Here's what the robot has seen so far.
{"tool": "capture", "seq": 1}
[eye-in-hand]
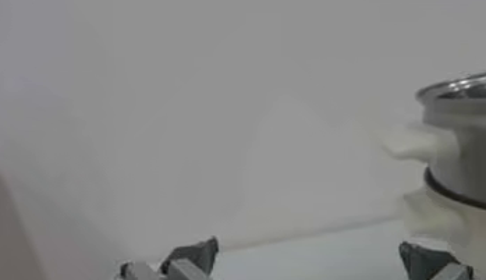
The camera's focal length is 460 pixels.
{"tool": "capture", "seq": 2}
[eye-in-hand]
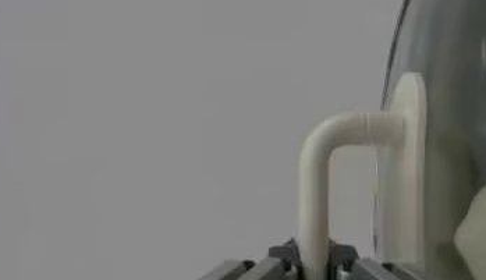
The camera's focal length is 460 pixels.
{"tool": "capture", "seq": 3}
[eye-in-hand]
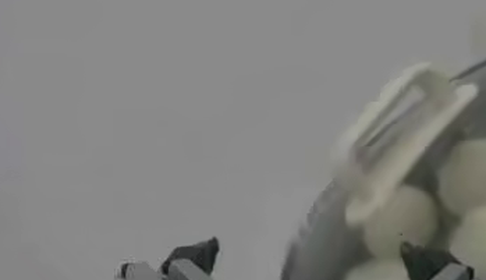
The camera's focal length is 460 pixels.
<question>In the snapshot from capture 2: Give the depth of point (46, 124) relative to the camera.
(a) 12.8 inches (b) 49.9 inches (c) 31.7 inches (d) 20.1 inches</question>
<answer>(d)</answer>
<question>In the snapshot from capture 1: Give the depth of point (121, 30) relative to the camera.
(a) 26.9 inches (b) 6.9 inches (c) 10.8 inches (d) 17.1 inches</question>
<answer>(a)</answer>
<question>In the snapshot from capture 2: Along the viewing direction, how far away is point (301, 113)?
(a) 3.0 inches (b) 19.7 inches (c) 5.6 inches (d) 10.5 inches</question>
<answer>(b)</answer>
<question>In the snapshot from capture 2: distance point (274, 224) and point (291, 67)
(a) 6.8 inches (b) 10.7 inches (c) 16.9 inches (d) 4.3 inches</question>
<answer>(a)</answer>
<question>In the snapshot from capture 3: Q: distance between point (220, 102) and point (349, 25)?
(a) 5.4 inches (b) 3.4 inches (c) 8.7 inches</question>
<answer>(c)</answer>
